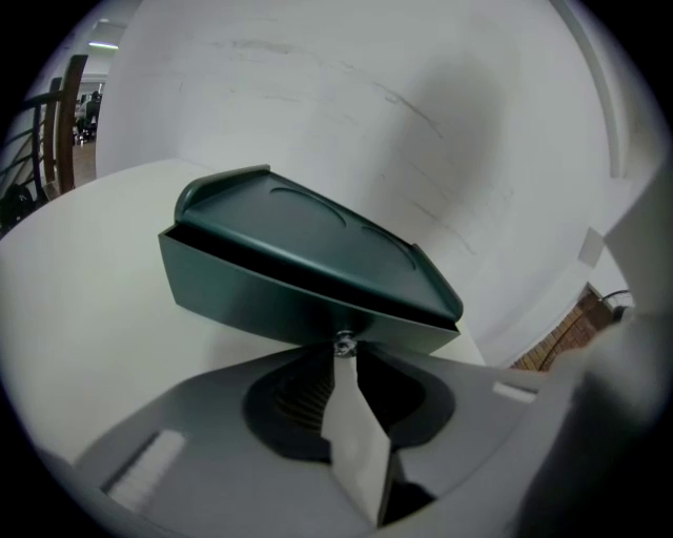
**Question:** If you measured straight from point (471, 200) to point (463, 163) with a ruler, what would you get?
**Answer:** 9.2 cm

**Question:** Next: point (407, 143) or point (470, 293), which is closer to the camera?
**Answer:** point (407, 143)

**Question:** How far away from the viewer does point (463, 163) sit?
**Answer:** 25.0 cm

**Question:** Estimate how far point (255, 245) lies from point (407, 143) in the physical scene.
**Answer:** 32.5 cm

